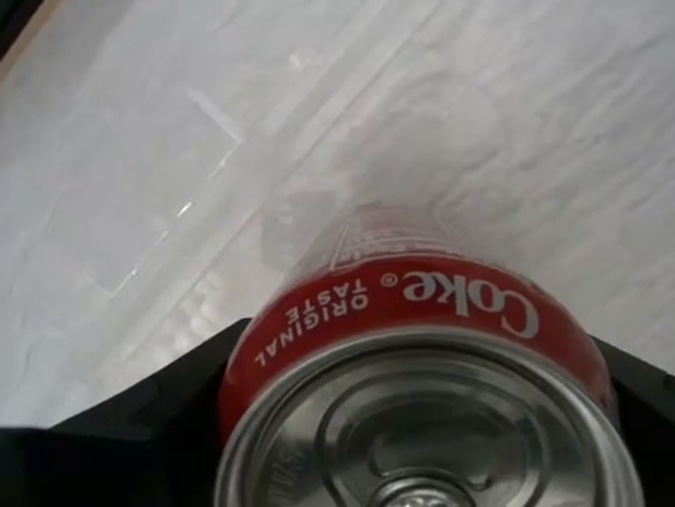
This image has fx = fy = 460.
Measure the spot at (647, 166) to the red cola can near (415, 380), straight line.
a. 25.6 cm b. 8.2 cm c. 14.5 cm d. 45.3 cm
c.
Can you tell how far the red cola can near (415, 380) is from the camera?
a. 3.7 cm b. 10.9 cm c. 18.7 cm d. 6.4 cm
d.
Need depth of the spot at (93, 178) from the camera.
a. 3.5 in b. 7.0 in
b.
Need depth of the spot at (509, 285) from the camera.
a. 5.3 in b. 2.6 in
b.
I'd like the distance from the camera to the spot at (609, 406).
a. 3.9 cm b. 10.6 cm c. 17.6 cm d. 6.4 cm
d.
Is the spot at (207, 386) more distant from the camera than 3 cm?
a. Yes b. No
a.
